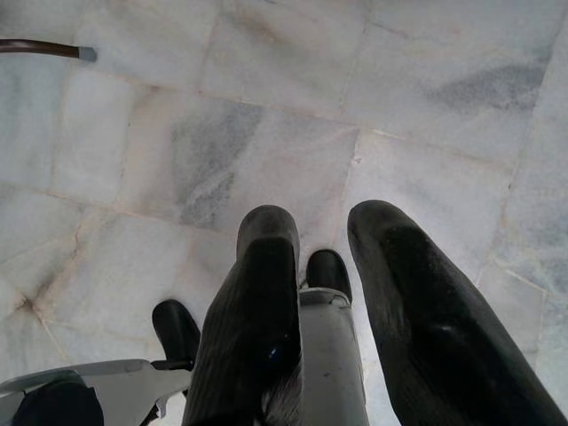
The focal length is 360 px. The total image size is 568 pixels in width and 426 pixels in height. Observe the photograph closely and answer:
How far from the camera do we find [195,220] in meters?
0.678

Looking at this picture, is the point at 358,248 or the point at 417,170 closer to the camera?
the point at 358,248

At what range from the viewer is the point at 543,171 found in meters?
0.625

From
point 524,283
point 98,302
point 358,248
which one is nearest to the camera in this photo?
point 358,248

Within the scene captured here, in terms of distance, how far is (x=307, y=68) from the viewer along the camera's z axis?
26.42 inches

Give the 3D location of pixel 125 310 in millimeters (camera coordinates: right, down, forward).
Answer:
(-307, 193, 683)

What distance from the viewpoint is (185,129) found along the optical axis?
27.13 inches

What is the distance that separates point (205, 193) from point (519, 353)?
650 millimetres

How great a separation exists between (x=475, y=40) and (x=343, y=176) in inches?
13.43

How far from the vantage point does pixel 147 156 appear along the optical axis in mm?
694

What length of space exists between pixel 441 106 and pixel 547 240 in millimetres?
295

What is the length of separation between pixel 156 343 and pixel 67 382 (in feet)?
1.194

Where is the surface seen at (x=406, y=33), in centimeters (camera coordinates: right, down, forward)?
(22.1, -32.4, 65.5)

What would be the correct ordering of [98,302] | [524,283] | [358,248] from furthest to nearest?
1. [98,302]
2. [524,283]
3. [358,248]

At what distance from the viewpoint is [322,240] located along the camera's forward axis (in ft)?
2.141

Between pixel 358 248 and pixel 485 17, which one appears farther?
pixel 485 17

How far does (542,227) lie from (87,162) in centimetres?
85.4

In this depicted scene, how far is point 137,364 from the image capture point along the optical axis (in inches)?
16.18

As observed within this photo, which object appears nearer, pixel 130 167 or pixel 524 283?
pixel 524 283

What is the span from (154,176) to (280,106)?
275 millimetres

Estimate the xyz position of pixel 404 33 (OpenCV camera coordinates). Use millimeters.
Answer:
(218, -324, 656)

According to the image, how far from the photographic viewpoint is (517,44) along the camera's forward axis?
637 millimetres

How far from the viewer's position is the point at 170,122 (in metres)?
0.693
